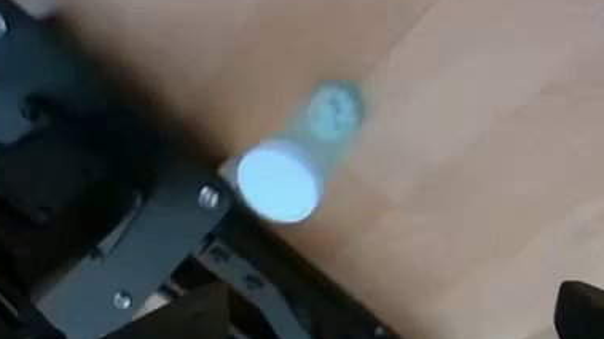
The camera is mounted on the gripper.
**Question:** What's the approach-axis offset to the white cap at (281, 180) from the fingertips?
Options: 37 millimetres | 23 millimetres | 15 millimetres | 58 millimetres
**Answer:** 58 millimetres

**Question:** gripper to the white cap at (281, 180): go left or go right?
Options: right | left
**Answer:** left

